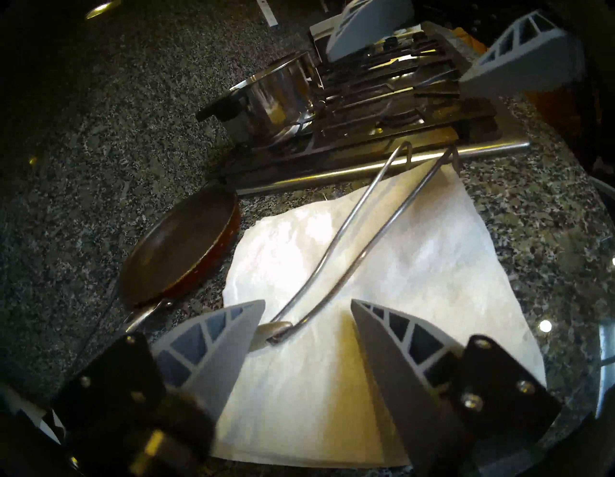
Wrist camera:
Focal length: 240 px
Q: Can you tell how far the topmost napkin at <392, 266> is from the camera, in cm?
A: Around 12.9 centimeters.
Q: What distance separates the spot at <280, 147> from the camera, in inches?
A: Around 15.1 inches.
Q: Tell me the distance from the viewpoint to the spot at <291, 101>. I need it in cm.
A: Around 34.6 centimeters.
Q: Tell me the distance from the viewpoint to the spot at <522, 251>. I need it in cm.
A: Around 14.4 centimeters.
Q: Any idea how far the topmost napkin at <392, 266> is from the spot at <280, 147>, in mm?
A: Around 321 millimeters.
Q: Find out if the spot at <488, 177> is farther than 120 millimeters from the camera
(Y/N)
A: Y.
